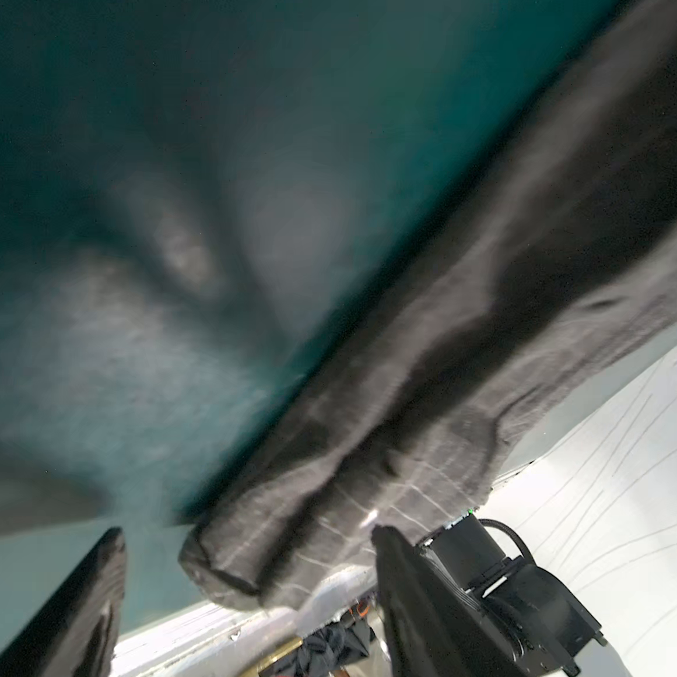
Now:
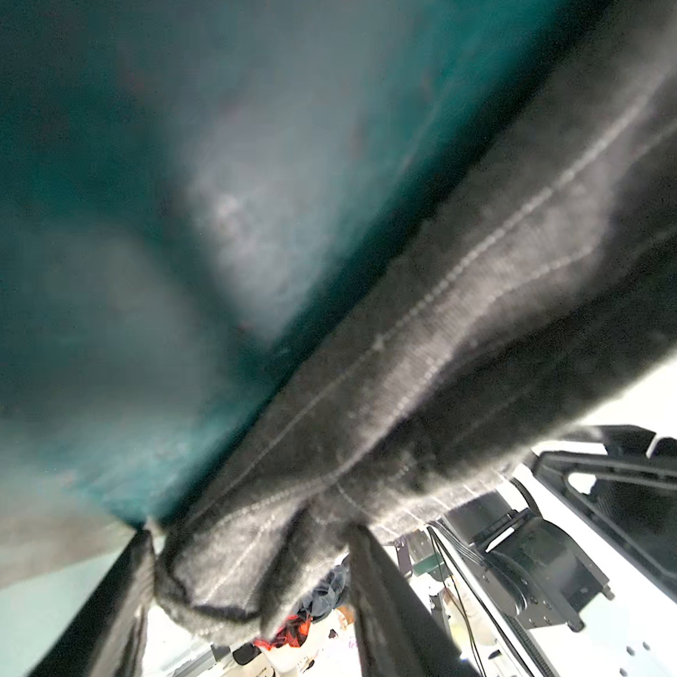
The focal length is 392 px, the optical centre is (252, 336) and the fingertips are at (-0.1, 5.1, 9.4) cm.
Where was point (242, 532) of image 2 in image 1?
[259, 508]
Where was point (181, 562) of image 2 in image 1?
[208, 531]
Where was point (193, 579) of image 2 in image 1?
[216, 545]
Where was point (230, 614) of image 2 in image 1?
[240, 585]
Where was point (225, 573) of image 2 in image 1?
[241, 544]
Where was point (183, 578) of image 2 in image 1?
[207, 545]
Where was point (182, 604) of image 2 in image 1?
[205, 567]
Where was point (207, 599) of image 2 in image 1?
[225, 566]
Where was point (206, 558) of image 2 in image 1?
[228, 527]
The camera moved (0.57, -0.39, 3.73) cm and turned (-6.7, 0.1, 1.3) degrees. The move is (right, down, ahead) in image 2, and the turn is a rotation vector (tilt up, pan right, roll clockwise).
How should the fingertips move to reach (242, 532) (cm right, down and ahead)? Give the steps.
Match in image 1: (259, 508)
Lens distortion: small
Without the rotation = (259, 508) rotated by (6.7, -0.1, -1.3) degrees = (261, 456)
Disparity in y = 456 - 532 = -76 px
Pixels from centre = 456 - 336 = 120 px
Depth = (focal length · move down - pixels from centre · move ahead) / disparity = (392 · (-0.39) - 120 · 3.73) / (-76) = (-152.88 - 447.6) / (-76) = -600.48 / (-76) = 7.9 cm
Right of the camera ≈ -0.2 cm
Down from the camera ≈ 3.7 cm
From the fingertips = (right, down, depth) - fingertips = (-0.2, 3.7, 7.9) - (-0.1, 5.1, 9.4) = (-0.1, -1.4, -1.5) cm
Between the fingers? no
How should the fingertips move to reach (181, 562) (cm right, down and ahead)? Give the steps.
Match in image 1: (208, 531)
Lens distortion: small
Without the rotation = (208, 531) rotated by (6.7, -0.1, -1.3) degrees = (213, 478)
Disparity in y = 478 - 562 = -84 px
Pixels from centre = 478 - 336 = 142 px
Depth = (focal length · move down - pixels from centre · move ahead) / disparity = (392 · (-0.39) - 142 · 3.73) / (-84) = (-152.88 - 529.66) / (-84) = -682.54 / (-84) = 8.1 cm
Right of the camera ≈ -1.5 cm
Down from the camera ≈ 4.4 cm
From the fingertips = (right, down, depth) - fingertips = (-1.5, 4.4, 8.1) - (-0.1, 5.1, 9.4) = (-1.4, -0.7, -1.3) cm
Between the fingers? maybe
